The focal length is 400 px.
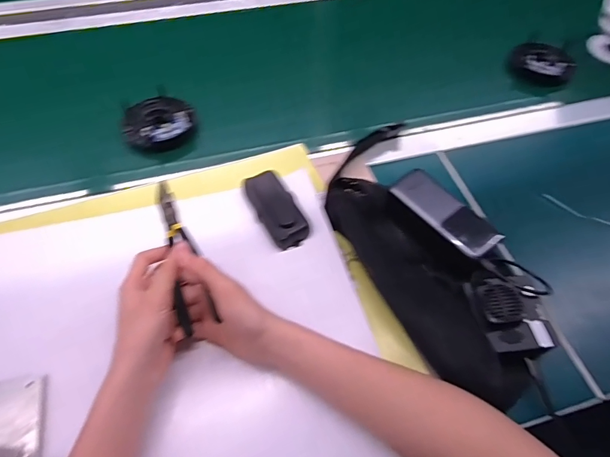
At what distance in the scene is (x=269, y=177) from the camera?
514mm

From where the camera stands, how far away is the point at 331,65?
0.905m

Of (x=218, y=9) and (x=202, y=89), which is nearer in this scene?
(x=218, y=9)

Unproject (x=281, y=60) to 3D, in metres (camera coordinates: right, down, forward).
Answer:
(-0.051, -0.371, 0.894)

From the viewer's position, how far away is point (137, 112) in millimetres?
588

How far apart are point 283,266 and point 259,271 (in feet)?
0.096

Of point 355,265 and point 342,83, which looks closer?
point 355,265

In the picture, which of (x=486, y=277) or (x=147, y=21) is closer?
(x=486, y=277)

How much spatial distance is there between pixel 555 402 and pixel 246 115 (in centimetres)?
80.4

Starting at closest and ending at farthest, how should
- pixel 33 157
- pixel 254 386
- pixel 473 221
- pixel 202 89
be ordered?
pixel 254 386
pixel 473 221
pixel 33 157
pixel 202 89

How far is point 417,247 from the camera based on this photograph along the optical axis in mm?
480

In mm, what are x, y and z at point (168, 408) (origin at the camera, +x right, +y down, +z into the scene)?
(-128, 168, 374)

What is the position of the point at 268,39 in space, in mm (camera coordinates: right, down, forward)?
(-78, -407, 871)

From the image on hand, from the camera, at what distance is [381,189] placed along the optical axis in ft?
1.645

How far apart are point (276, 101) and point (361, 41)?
0.225m

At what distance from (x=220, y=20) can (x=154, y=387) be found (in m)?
0.753

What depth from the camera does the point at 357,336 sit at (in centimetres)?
43.0

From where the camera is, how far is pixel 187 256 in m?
0.347

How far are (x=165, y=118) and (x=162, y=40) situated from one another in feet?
1.191

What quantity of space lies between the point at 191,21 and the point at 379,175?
0.539 metres

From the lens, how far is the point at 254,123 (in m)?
0.961

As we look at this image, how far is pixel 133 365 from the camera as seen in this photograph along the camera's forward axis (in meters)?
0.343

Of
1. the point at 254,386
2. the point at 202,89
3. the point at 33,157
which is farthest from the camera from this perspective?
the point at 202,89
